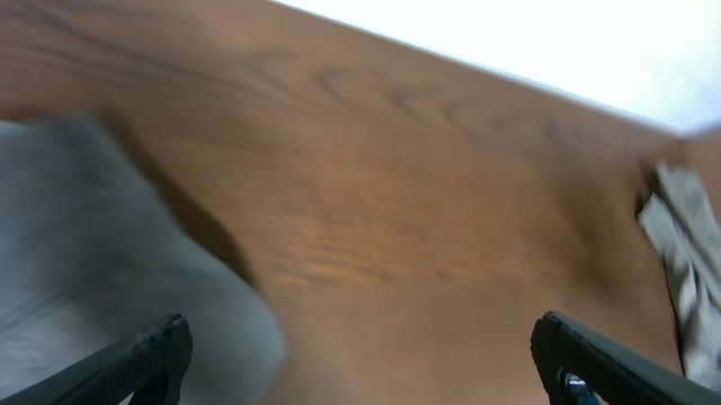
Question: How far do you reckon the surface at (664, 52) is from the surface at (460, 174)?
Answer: roughly 43.3 centimeters

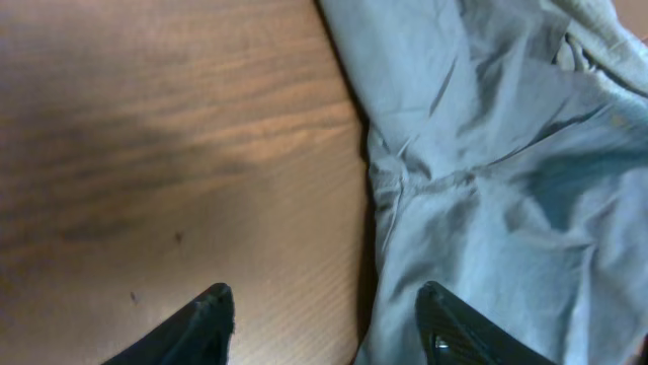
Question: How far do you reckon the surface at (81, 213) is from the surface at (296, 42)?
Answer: roughly 20.2 centimeters

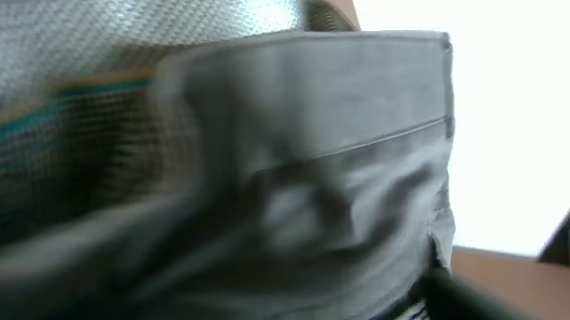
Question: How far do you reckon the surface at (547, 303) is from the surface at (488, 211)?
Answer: roughly 25.3 centimeters

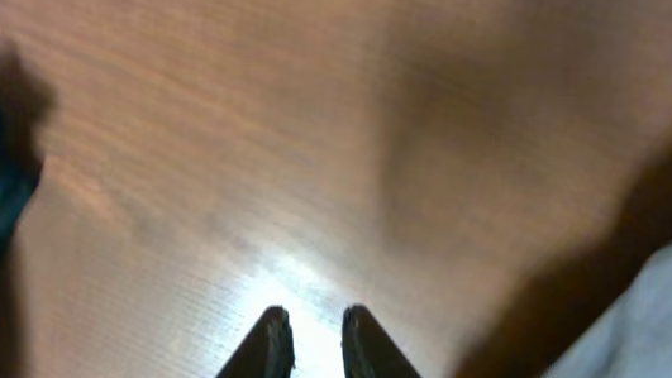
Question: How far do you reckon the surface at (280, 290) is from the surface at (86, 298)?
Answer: roughly 9.1 centimeters

